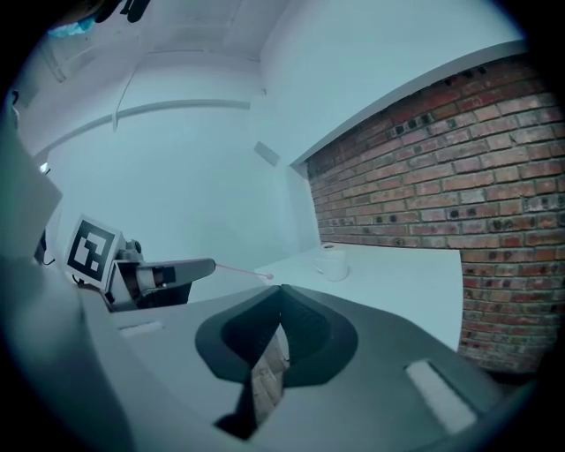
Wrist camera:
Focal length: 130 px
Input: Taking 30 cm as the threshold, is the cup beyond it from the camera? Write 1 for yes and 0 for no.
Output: 1
